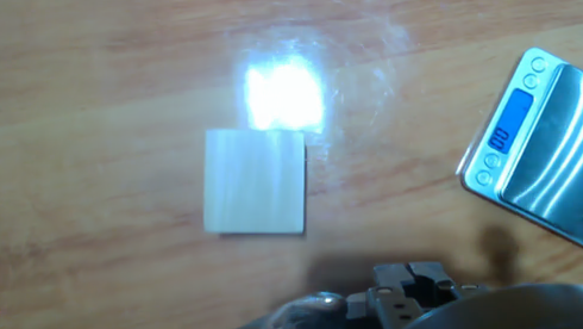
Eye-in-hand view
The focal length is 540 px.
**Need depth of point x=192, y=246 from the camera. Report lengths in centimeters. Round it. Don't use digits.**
thirty-seven centimetres

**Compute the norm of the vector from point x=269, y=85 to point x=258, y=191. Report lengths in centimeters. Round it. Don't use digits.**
nine centimetres

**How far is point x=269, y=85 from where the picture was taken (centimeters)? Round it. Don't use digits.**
thirty-eight centimetres

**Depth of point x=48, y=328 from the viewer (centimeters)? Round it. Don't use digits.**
thirty-eight centimetres

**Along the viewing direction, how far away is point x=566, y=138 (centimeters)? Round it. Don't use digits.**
thirty-five centimetres

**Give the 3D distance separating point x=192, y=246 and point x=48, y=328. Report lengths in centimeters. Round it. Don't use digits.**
eleven centimetres

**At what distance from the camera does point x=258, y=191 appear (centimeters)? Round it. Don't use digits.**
thirty-two centimetres

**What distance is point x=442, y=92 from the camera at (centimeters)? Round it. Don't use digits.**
thirty-seven centimetres

